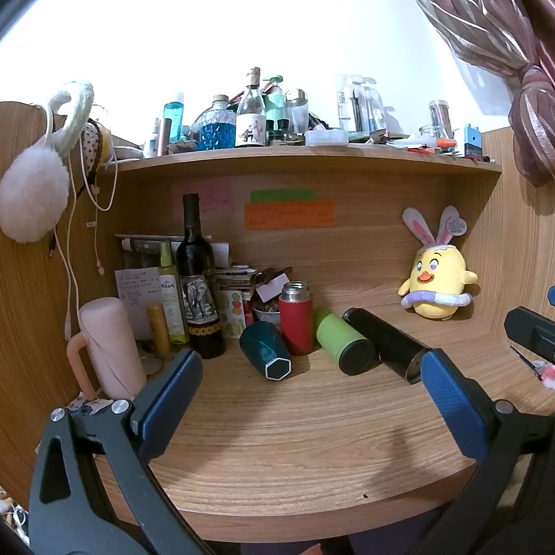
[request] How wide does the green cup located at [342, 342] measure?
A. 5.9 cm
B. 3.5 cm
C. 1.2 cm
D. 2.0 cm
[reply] A. 5.9 cm
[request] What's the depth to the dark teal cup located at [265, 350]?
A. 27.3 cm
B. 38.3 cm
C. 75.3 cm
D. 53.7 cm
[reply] B. 38.3 cm
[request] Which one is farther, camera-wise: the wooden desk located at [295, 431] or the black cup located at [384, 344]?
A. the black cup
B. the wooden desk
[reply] A. the black cup
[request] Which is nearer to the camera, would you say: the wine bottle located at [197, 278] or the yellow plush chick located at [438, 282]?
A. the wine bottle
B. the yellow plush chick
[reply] A. the wine bottle
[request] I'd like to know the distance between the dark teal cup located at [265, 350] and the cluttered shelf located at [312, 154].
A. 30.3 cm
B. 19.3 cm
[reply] A. 30.3 cm
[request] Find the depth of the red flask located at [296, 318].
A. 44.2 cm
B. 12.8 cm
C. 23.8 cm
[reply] A. 44.2 cm
